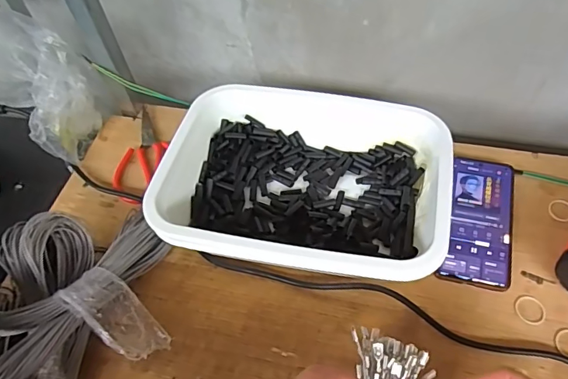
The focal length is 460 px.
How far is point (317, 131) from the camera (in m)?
0.462
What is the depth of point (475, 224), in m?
0.506
